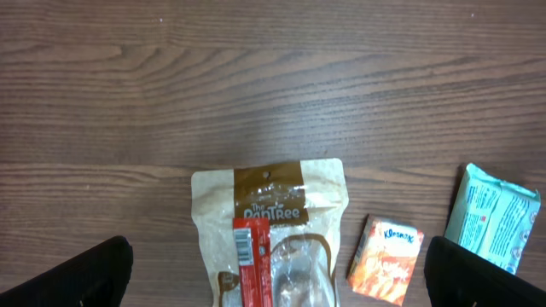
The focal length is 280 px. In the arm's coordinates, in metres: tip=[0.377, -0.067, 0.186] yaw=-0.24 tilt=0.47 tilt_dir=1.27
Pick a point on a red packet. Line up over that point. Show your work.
Red packet: pixel (251, 228)
Spot straight below the gripper: (266, 191)
Gap right in the image ≈ -0.014 m
Gap up in the image ≈ -0.033 m
Image right, in the arm's axes = (cos(yaw), sin(yaw)) = (cos(-0.24), sin(-0.24)) = (0.971, -0.238)
Image up, in the arm's axes = (-sin(yaw), cos(yaw)) = (0.238, 0.971)
Move = gap right * image right + gap up * image up = -0.014 * (0.971, -0.238) + (-0.033) * (0.238, 0.971) = (-0.021, -0.029) m
New position = tip + move = (0.377, -0.067) + (-0.021, -0.029) = (0.356, -0.096) m
Distance to move = sqrt((-0.021)^2 + (-0.029)^2) = 0.036 m
Lined up before the move (within 0.02 m)? 0.036 >= 0.02, so no
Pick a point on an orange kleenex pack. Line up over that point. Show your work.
Orange kleenex pack: pixel (389, 246)
Spot straight below the gripper: (266, 191)
Gap right in the image ≈ 0.118 m
Gap up in the image ≈ -0.052 m
Image right, in the arm's axes = (cos(yaw), sin(yaw)) = (cos(-0.24), sin(-0.24)) = (0.971, -0.238)
Image up, in the arm's axes = (-sin(yaw), cos(yaw)) = (0.238, 0.971)
Move = gap right * image right + gap up * image up = 0.118 * (0.971, -0.238) + (-0.052) * (0.238, 0.971) = (0.102, -0.079) m
New position = tip + move = (0.377, -0.067) + (0.102, -0.079) = (0.479, -0.146) m
Distance to move = sqrt(0.102^2 + (-0.079)^2) = 0.129 m
Lined up before the move (within 0.02 m)? 0.129 >= 0.02, so no
